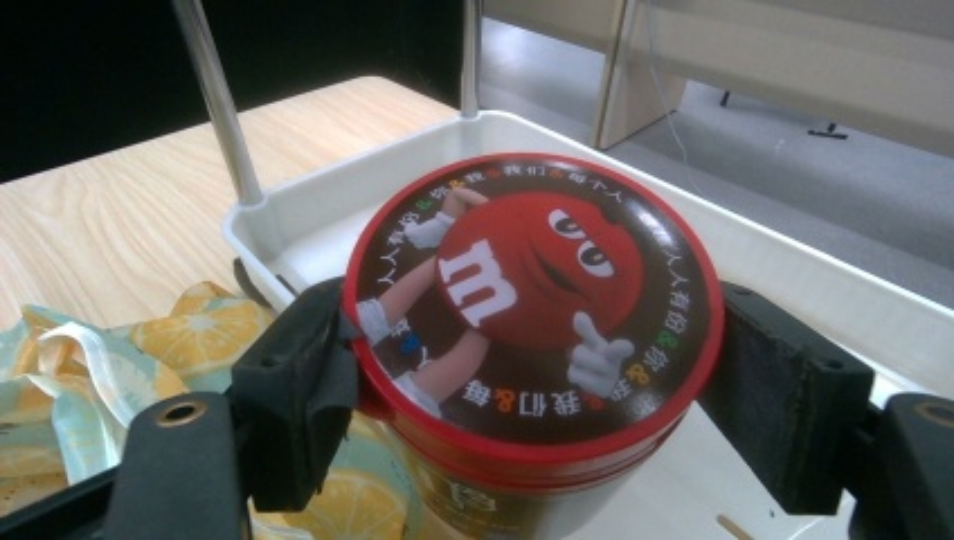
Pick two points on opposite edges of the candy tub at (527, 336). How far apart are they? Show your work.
Actual span: about 6.5 cm
Edges: (391, 200), (649, 457)
Apparent span = sqrt((649 - 391)^2 + (457 - 200)^2) = 364 px
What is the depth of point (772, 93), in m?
1.237
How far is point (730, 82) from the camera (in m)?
1.298
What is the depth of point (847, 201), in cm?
146.1
